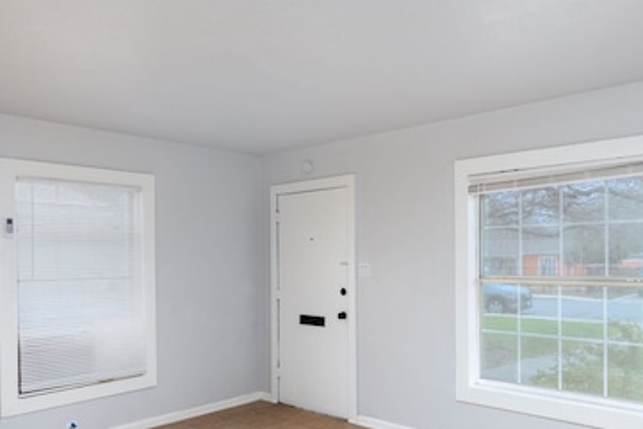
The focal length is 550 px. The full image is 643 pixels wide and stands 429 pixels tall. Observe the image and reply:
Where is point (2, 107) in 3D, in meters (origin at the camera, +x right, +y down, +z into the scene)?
(-2.09, -0.69, 3.92)

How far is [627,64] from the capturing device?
2.85 meters

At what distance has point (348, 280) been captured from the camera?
4718mm

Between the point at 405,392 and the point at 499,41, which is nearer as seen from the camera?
the point at 499,41

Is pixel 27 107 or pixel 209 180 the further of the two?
pixel 209 180

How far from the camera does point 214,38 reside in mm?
2667

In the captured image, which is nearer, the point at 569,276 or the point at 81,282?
the point at 569,276

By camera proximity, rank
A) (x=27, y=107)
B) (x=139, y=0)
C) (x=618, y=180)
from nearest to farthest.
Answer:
(x=139, y=0)
(x=618, y=180)
(x=27, y=107)

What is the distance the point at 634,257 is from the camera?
10.2 ft

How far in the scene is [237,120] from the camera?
13.7ft

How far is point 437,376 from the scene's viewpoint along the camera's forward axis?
3.99 m

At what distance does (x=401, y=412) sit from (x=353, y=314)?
909 millimetres

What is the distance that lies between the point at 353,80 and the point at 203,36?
3.04ft

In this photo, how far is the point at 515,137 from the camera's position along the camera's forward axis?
3672 millimetres

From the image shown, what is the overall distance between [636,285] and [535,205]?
0.84 metres

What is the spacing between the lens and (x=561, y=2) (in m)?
2.20

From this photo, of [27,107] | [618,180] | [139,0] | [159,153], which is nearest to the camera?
[139,0]

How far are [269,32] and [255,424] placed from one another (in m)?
3.33

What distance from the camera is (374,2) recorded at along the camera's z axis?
2264 millimetres

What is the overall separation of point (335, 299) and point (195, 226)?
56.7 inches

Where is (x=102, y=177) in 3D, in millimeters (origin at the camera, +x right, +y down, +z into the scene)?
(-1701, -275, 4534)

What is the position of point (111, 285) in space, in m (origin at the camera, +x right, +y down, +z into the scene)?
(-1.68, 0.59, 4.56)

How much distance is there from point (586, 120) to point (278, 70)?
189 cm
